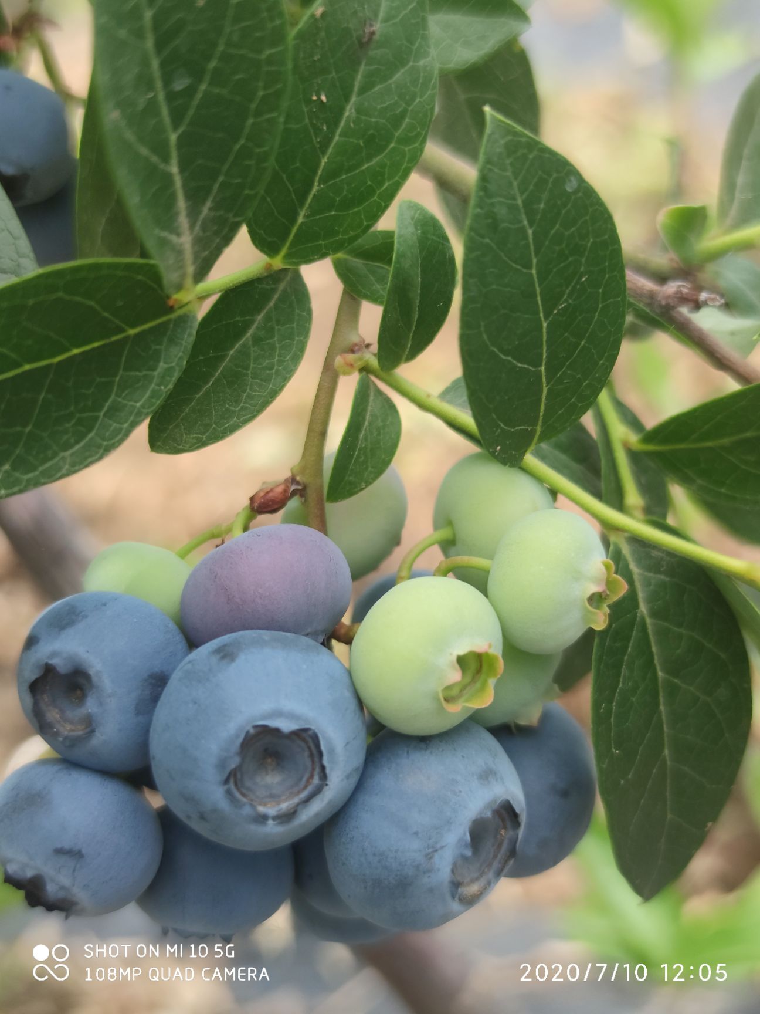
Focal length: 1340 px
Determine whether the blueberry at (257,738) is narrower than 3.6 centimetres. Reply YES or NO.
YES
